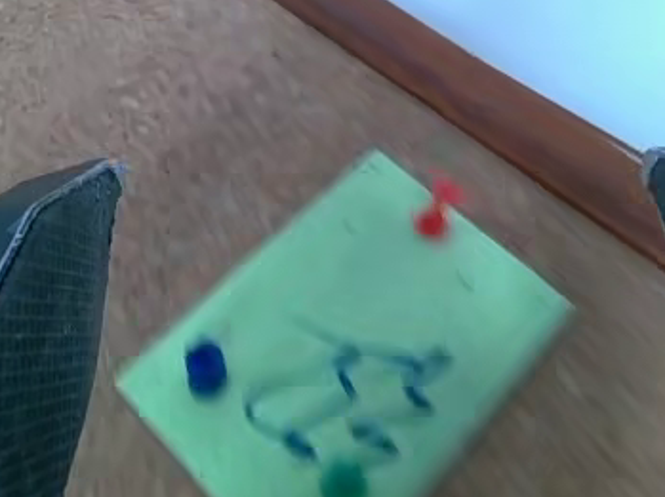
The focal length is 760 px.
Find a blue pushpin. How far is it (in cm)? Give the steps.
Pixel: (206, 364)
Opposite edges: (205, 339), (205, 397)
Size in the image = 397 - 339 = 58 px
Physical size ≈ 1.1 cm
Depth = focal length * physical size / size in the image = 760 * 1.1 / 58 = 14.4 cm
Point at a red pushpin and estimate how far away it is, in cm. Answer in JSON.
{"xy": [439, 204], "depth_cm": 16.7}
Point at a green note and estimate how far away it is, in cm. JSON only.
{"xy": [345, 387], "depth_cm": 14.6}
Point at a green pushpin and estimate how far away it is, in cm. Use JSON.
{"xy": [342, 484], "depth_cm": 13.7}
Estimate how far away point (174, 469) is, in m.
0.14
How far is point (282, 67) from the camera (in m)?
0.19
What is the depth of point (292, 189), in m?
0.17
